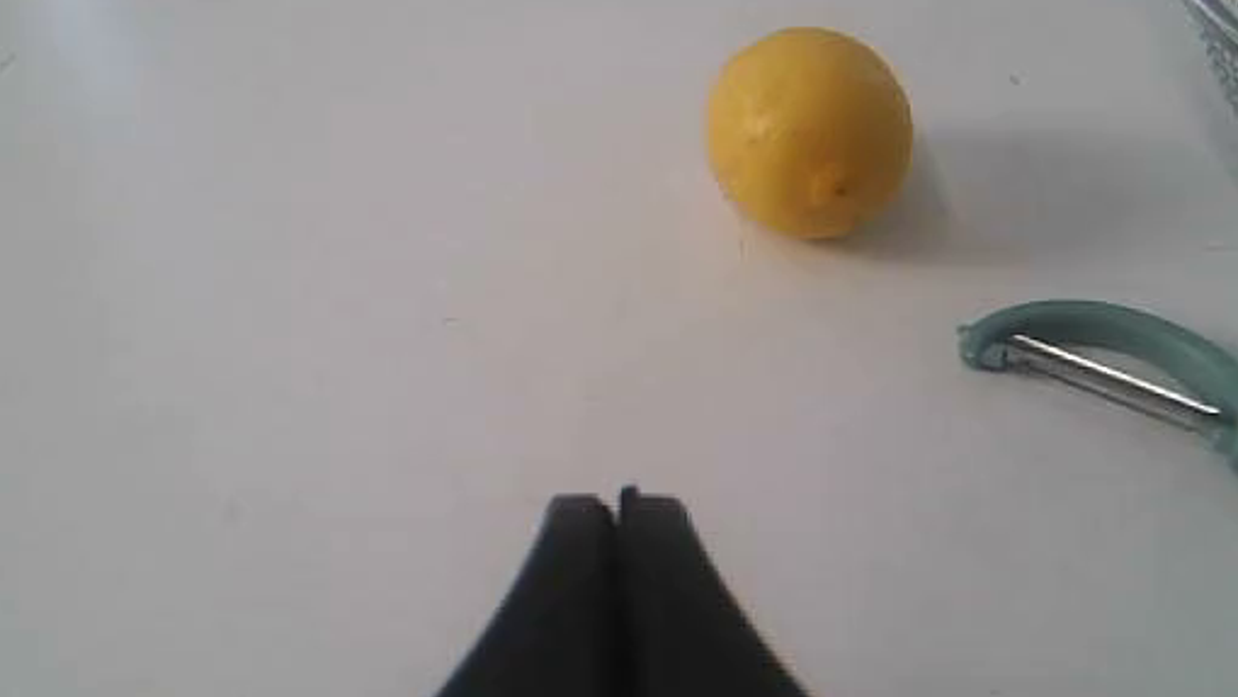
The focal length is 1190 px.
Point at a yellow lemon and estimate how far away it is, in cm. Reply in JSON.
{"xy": [809, 137], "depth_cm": 29.1}
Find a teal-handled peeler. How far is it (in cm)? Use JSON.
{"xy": [1185, 399], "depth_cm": 27.1}
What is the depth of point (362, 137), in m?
0.383
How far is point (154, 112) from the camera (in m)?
0.400
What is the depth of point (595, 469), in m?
0.273
